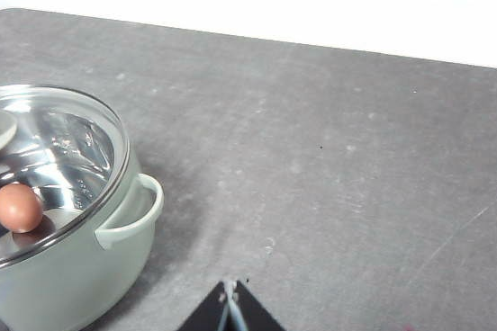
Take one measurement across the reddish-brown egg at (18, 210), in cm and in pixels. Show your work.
Actual size ≈ 4.8 cm
Opposite edges: (2, 188), (33, 229)
Apparent size = √((33 − 2)² + (229 − 188)²) = 51 px
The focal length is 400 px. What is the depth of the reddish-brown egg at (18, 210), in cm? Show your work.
Depth = focal length × actual size ÷ apparent size = 400 × 4.8 ÷ 51 = 37.6 cm
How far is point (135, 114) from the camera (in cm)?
62.6
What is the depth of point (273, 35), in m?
0.77
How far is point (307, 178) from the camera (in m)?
0.52
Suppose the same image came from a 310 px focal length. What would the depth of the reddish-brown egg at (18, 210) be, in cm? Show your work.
Depth = focal length × actual size ÷ apparent size = 310 × 4.8 ÷ 51 = 29.2 cm
